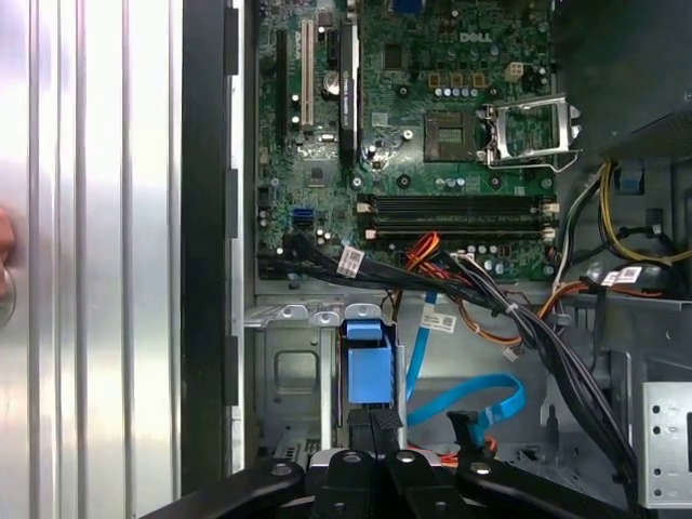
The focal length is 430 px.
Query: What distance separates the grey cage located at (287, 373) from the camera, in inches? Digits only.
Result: 14.2
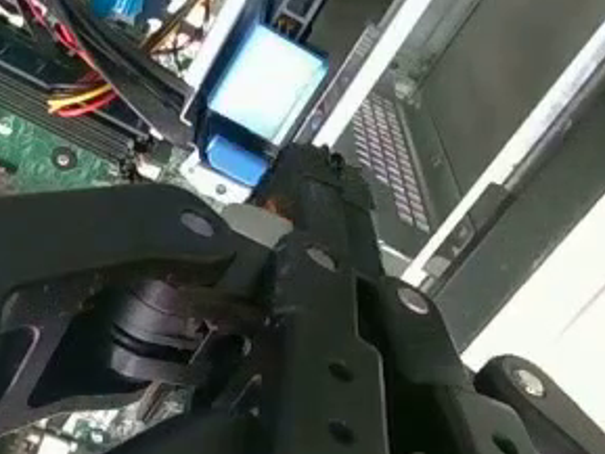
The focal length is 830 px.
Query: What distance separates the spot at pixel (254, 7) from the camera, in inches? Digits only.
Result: 8.6
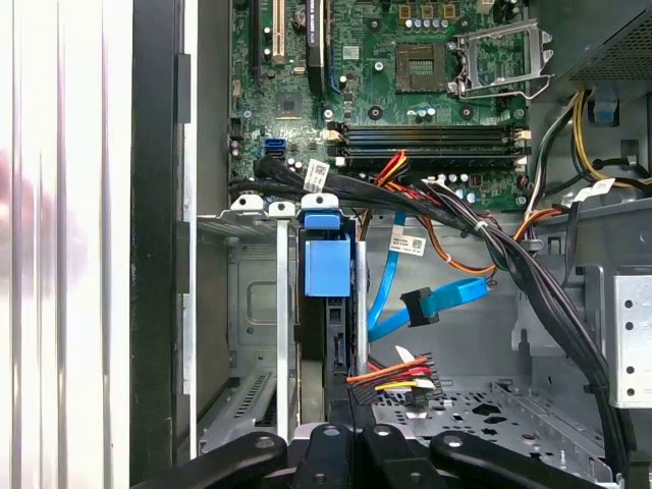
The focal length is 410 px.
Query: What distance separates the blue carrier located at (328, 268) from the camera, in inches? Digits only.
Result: 7.5
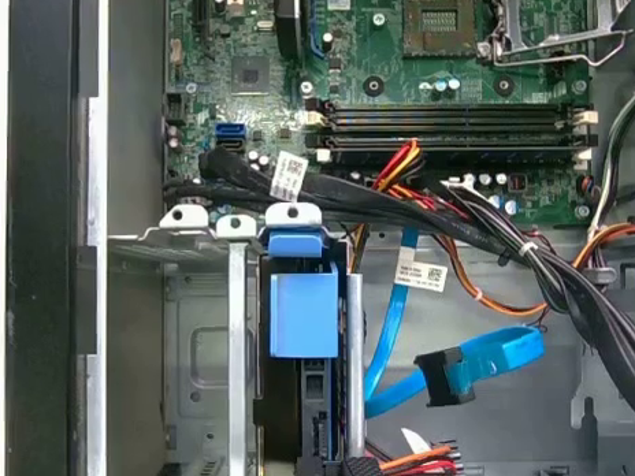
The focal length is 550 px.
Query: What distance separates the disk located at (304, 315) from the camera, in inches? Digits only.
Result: 6.6
